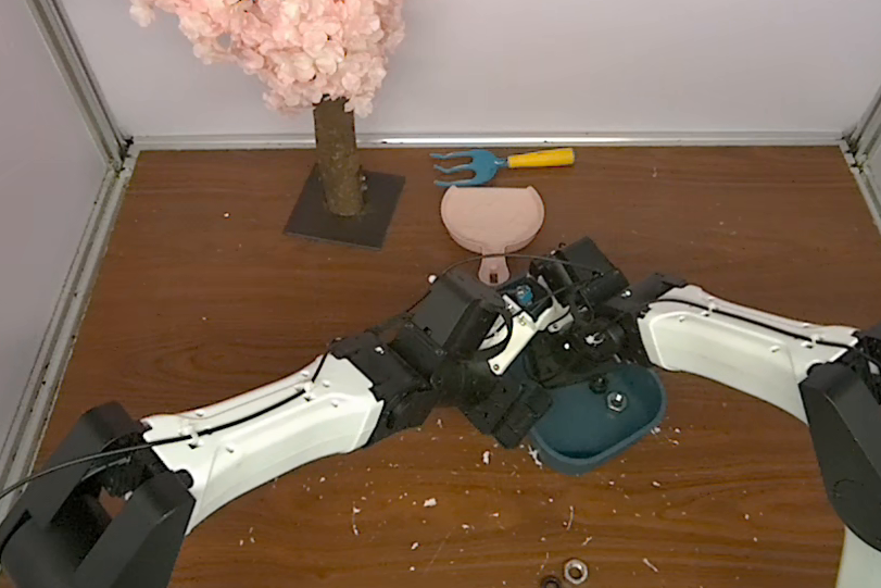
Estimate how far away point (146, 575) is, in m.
0.449
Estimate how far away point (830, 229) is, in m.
1.126
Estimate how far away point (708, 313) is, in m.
0.632
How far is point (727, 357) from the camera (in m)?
0.601
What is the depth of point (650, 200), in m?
1.166
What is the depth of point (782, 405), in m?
0.566
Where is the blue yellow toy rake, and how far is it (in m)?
(477, 169), 1.193 m
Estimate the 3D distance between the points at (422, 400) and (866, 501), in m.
0.318
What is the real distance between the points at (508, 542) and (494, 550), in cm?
1.7
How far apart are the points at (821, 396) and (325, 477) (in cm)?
58.2
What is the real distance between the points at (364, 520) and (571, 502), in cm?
23.1
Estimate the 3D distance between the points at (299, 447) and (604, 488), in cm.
46.4
